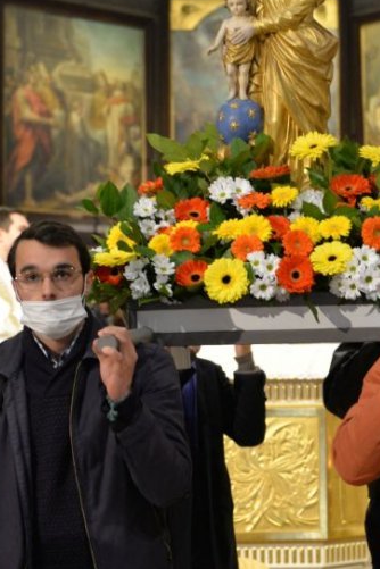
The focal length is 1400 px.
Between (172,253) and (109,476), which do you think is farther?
(172,253)

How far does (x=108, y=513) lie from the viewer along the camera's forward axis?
327 centimetres

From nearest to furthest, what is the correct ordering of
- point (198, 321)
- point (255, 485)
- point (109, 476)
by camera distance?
point (109, 476) → point (198, 321) → point (255, 485)

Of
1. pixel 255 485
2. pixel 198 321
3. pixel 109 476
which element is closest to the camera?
pixel 109 476

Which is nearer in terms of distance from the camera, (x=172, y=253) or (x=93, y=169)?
(x=172, y=253)

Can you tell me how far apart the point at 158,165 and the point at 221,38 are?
536 cm

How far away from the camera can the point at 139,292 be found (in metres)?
4.19

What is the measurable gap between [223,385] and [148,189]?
750 mm

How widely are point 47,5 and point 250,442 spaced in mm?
23550

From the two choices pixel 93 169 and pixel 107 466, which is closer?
pixel 107 466

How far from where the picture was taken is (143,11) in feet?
93.2

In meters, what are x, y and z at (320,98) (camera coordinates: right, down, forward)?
(0.92, -1.32, 9.83)

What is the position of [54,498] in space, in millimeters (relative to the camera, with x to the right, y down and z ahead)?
(-319, 503, 3317)

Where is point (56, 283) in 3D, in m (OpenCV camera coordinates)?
(-0.32, 0.00, 3.40)

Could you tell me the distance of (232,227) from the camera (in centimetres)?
423

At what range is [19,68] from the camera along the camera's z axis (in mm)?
26974

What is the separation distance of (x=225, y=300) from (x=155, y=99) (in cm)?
2439

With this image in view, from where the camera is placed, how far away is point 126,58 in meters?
28.2

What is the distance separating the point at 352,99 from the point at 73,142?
18.5ft

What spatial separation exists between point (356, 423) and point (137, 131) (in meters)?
25.2

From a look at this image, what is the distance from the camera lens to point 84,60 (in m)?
27.7

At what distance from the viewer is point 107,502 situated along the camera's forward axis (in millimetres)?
3274

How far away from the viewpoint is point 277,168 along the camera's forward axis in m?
4.57
